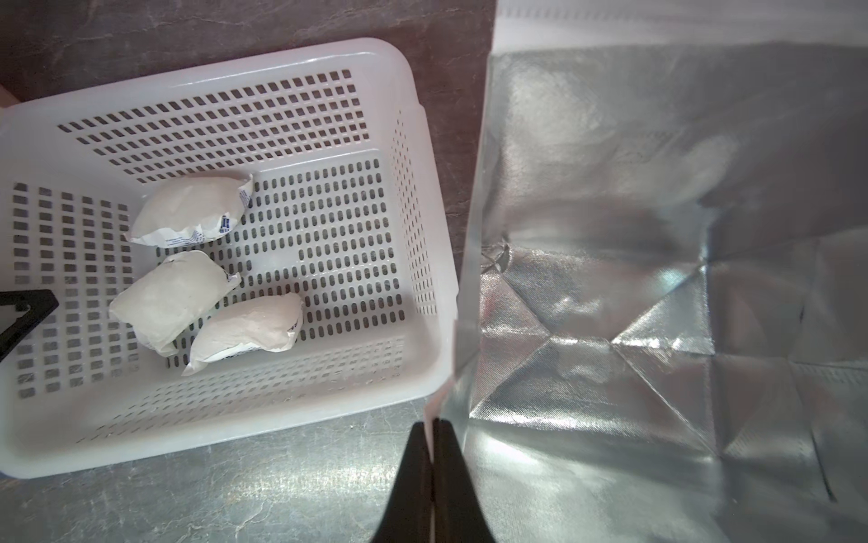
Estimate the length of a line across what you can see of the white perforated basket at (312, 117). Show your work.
Real size ≈ 26.8 cm
Edges: (170, 73), (240, 436)
Size in the image = √((240 − 170)² + (436 − 73)²) = 370 px
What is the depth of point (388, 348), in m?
0.284
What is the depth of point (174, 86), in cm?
24.4
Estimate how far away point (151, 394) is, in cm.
28.5
